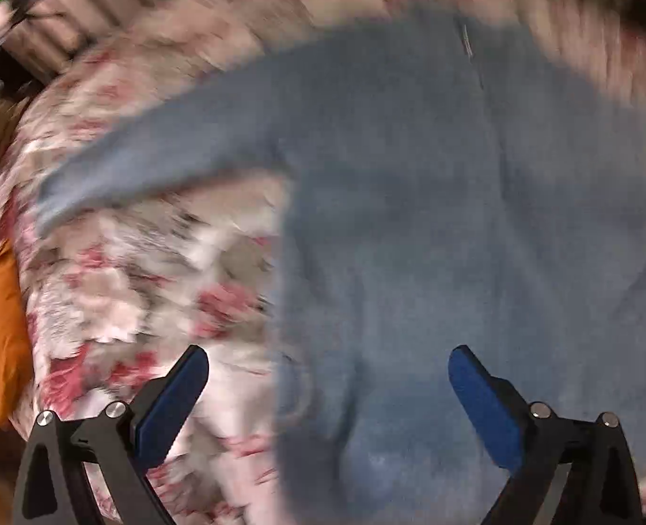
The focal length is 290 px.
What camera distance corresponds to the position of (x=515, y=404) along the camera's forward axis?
60 millimetres

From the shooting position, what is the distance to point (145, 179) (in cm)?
21.2

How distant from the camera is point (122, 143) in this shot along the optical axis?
0.713 feet

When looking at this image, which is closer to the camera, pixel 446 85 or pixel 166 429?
pixel 166 429

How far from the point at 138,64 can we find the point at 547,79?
0.553 m

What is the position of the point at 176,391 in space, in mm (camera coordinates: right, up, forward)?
(-48, -42, 81)

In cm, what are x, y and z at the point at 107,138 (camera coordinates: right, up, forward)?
(-22.2, 13.0, 22.3)

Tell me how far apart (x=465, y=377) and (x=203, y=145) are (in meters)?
0.237

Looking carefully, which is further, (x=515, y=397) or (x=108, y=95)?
(x=108, y=95)

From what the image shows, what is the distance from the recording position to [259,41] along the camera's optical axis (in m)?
0.295

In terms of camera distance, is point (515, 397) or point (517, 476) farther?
point (515, 397)

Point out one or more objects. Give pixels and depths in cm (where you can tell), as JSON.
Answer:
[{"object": "orange cloth", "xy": [3, 336]}, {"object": "fluffy light-blue sweater", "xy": [450, 222]}, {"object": "floral bedspread", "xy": [142, 250], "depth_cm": 21.1}]

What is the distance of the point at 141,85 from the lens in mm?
292

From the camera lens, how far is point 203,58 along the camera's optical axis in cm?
29.5

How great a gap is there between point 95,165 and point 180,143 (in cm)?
10.7

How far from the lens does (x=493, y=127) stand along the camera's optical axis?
0.218 metres

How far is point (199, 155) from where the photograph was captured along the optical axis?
214 mm
